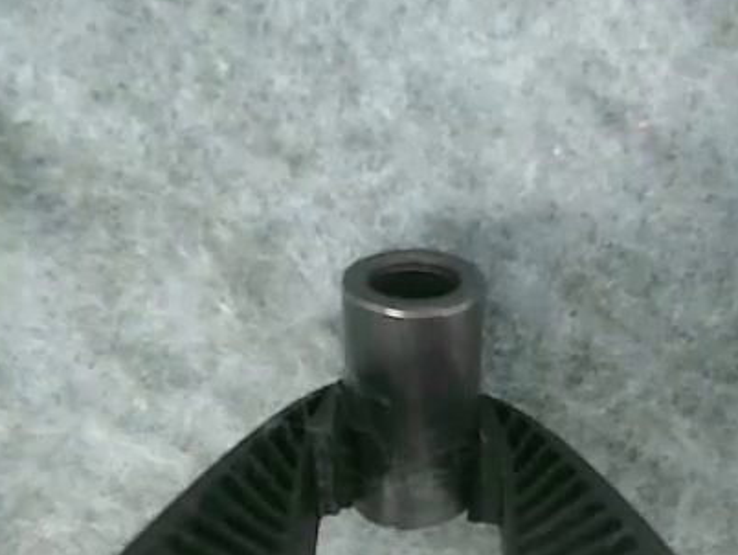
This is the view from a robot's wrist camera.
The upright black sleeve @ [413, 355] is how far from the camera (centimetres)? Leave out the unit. 10.5
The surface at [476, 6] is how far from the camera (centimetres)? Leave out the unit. 12.0
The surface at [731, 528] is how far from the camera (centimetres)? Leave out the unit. 12.9
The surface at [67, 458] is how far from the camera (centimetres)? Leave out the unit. 13.2
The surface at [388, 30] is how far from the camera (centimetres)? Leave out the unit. 12.1
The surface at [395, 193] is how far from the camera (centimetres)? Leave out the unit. 12.4
